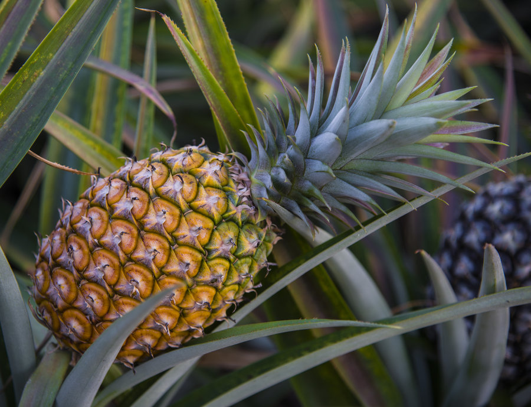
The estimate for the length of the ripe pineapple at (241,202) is 0.298 metres.
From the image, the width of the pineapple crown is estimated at 0.104 metres.
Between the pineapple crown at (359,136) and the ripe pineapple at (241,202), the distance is 0.083 metres.
